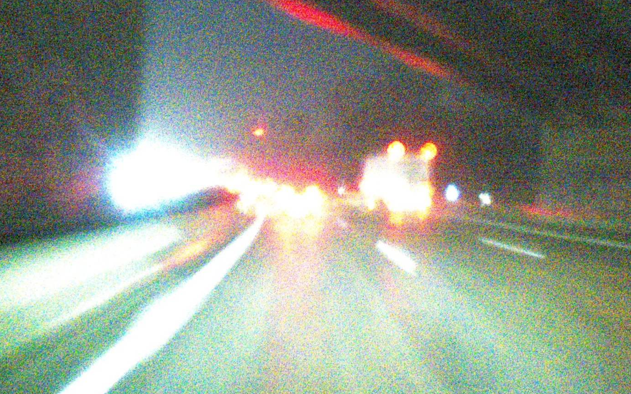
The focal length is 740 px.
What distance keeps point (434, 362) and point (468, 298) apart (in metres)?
4.08

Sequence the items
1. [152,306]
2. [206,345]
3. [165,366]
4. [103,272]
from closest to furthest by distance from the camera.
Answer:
[165,366] < [206,345] < [152,306] < [103,272]

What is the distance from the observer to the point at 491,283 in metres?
12.2

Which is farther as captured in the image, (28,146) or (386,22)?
(386,22)

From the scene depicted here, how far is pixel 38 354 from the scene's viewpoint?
707cm

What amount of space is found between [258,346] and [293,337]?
752 mm

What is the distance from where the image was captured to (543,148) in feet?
137

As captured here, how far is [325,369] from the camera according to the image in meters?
6.54

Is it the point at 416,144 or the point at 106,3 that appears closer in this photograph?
the point at 106,3

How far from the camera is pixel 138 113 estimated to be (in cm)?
1486

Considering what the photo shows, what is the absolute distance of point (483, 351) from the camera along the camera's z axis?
7.12m

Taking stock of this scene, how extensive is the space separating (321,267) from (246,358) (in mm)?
7593

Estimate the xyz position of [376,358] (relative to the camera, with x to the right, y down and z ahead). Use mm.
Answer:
(552, 1400, 6711)

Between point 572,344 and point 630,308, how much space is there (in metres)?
2.71

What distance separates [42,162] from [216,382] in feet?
16.6

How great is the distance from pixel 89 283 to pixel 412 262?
8025 mm

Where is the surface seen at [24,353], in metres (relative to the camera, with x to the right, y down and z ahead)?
(-2.80, 1.44, 7.21)

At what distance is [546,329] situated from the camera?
8091 millimetres

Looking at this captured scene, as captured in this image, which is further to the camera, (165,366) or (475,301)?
(475,301)

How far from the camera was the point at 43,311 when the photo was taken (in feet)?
26.2

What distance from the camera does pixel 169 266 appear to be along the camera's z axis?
579 inches

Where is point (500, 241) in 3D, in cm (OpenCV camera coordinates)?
(553, 128, 2196)

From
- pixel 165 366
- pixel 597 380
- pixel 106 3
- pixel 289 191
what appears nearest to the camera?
pixel 597 380
